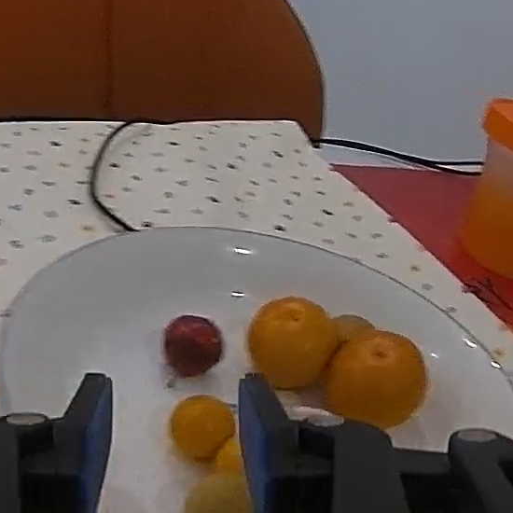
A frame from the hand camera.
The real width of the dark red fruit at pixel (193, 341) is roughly 2.4 centimeters.
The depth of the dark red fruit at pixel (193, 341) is 28.2 centimeters.
